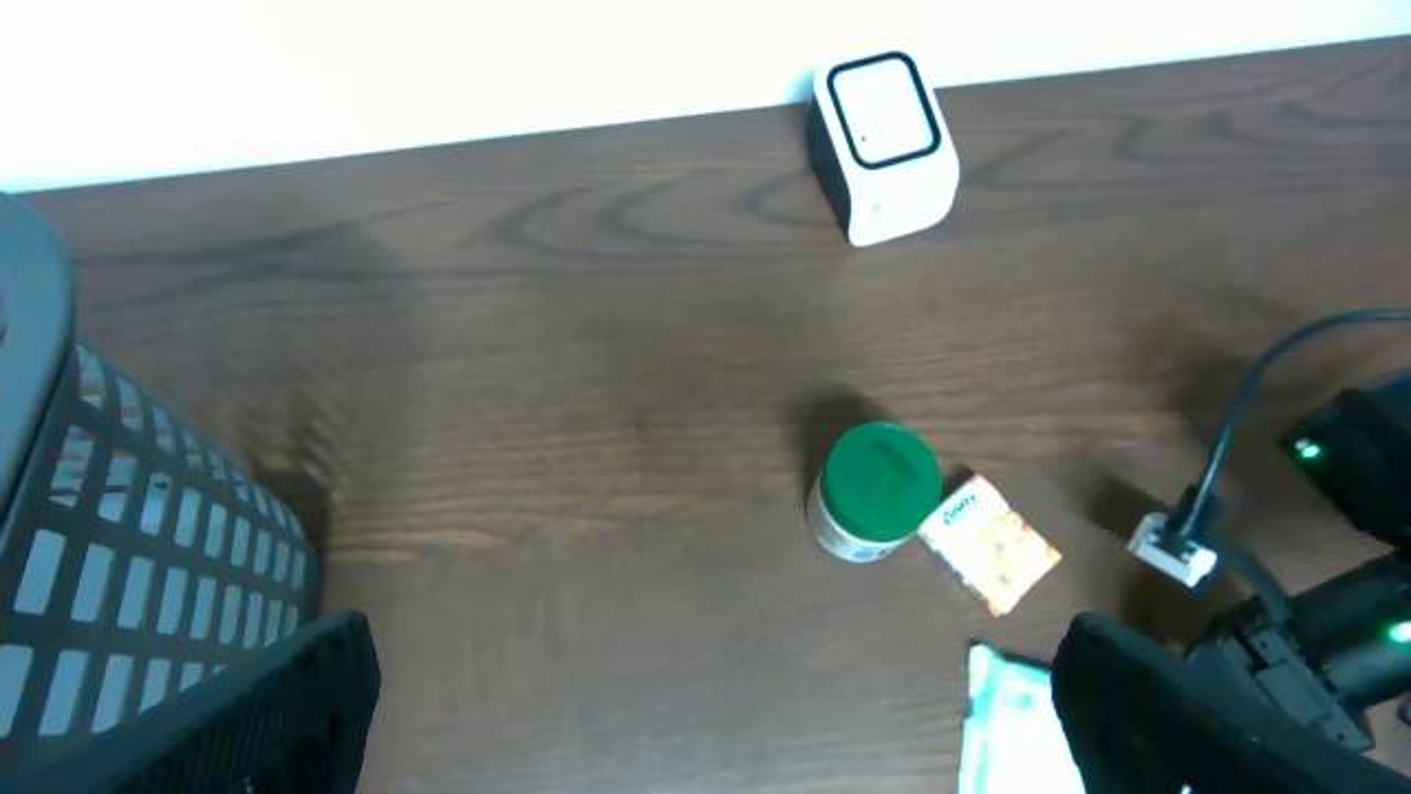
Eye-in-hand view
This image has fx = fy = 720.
### For a two-finger grasp, how wide is the jar, in millimeters?
63 mm

### What distance separates the jar from the camera, in millimeters?
406 mm

### How long is the jar, as best you can tell, in millimeters?
92 mm

